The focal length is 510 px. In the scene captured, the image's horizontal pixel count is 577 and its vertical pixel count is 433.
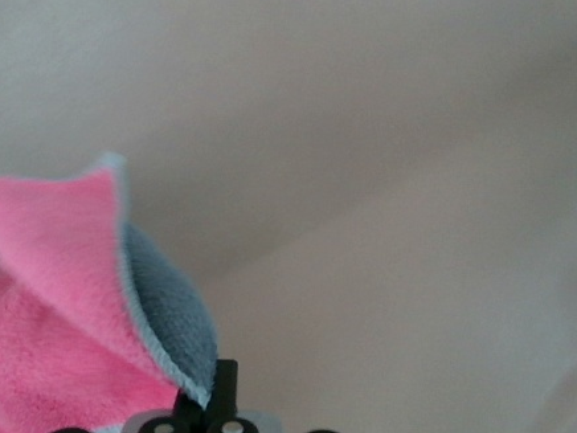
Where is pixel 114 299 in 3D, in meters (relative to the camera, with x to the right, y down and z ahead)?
(-0.049, 0.024, 0.142)

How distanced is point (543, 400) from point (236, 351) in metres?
0.46

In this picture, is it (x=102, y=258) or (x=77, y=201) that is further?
(x=77, y=201)

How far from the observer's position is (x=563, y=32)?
63.9 centimetres

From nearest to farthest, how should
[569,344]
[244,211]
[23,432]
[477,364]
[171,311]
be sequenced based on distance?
[171,311] → [23,432] → [244,211] → [477,364] → [569,344]

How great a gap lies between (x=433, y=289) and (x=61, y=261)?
0.50 meters

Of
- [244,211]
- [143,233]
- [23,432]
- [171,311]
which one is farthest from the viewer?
[244,211]

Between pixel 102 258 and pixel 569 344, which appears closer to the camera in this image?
pixel 102 258

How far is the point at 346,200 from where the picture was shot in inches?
20.35

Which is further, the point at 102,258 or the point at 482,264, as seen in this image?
the point at 482,264

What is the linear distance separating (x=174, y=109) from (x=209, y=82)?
39 millimetres

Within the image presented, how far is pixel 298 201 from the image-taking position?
1.608 feet

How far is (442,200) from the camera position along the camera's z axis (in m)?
0.58

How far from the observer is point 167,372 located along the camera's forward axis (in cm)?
13.6

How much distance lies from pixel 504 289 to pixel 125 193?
18.59 inches

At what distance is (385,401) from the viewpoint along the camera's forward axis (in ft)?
1.90

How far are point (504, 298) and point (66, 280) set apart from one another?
60.3 centimetres

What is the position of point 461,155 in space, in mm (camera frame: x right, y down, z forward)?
(190, -68, 584)

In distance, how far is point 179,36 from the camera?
41.3 cm

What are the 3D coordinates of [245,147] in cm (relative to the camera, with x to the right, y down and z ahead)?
(-3.9, -6.2, 45.6)

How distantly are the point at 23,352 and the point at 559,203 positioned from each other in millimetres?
668

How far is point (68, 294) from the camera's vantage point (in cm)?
14.7

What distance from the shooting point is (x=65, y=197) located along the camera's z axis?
7.27 inches
